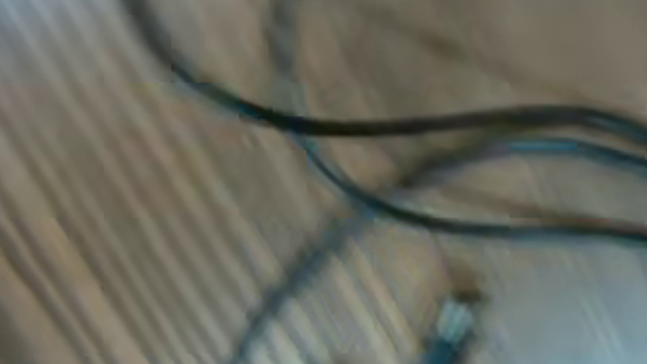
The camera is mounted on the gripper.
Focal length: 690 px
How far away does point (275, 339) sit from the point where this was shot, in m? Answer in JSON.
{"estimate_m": 0.201}
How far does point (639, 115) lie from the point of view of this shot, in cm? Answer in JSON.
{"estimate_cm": 15.9}
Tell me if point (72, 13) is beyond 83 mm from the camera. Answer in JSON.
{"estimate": true}
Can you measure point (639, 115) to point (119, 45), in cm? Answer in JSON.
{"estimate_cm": 13.0}
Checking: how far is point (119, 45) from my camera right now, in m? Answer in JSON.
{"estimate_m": 0.178}
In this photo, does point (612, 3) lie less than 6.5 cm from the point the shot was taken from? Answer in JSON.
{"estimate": false}
